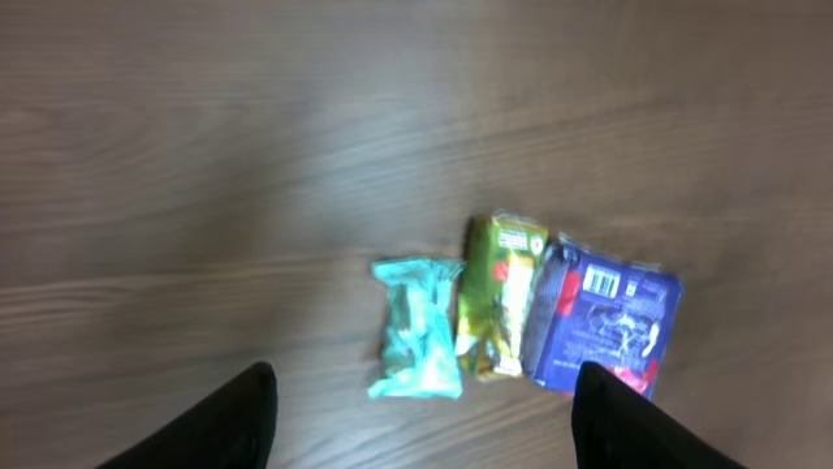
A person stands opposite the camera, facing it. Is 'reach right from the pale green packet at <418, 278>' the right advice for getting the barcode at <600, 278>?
no
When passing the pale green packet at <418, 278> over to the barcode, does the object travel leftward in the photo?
no
